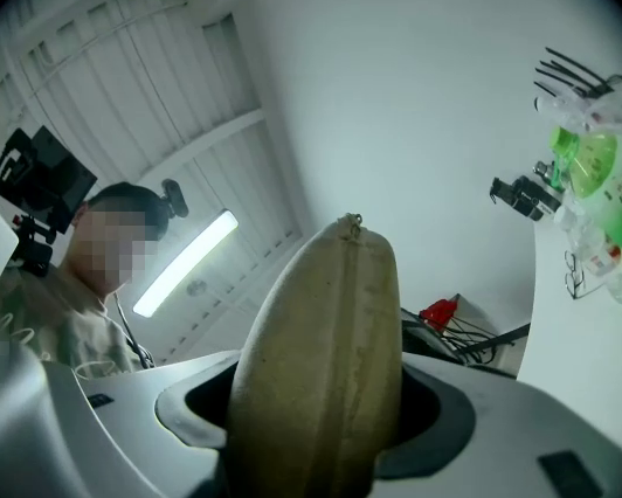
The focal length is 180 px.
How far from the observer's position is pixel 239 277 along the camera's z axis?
225.6 centimetres

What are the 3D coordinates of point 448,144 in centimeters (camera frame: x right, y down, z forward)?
(64.5, -50.7, 65.8)

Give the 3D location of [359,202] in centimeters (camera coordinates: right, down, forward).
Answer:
(38.9, -37.4, 138.5)

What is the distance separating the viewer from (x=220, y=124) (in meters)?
1.269

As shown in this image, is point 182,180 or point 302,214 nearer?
point 182,180

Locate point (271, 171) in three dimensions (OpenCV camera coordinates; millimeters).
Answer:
(-431, -872, 1880)

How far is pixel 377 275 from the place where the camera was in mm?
79

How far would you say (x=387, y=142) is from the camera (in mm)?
880

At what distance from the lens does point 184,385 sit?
4.5 centimetres

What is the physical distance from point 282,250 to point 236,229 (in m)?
0.760

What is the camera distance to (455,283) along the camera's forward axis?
1150mm

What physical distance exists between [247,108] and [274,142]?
40.5 centimetres

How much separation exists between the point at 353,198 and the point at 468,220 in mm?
832

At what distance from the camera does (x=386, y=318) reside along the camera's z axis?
0.226 feet

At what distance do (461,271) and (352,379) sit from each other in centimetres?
146.8

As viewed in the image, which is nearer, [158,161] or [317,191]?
[158,161]

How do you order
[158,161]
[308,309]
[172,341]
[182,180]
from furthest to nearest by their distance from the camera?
[172,341] > [182,180] > [158,161] > [308,309]

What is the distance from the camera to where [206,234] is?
51.14 inches

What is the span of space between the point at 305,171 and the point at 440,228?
1.193 m

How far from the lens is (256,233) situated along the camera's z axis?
2.151 m

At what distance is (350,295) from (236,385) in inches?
2.37

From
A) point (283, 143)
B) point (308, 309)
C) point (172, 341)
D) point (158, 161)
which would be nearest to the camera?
point (308, 309)

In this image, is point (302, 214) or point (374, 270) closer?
point (374, 270)
